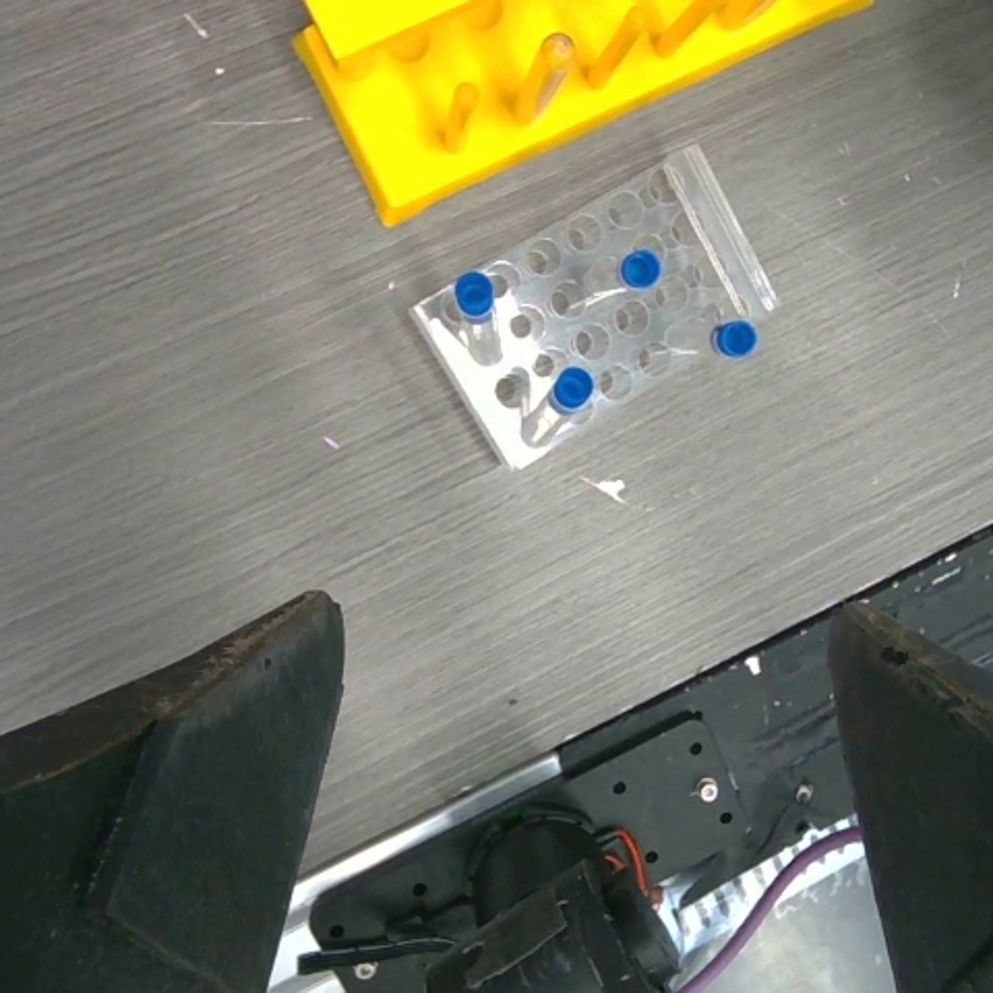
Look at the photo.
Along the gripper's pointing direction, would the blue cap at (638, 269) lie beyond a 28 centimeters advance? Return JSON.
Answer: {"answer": false}
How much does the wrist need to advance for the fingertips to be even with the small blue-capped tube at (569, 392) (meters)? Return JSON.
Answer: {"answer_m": 0.147}
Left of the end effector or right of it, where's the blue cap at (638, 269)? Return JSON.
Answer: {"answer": "right"}
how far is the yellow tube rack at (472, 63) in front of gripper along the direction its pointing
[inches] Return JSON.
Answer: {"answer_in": 10.8}
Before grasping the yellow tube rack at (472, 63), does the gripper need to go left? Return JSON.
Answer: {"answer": true}
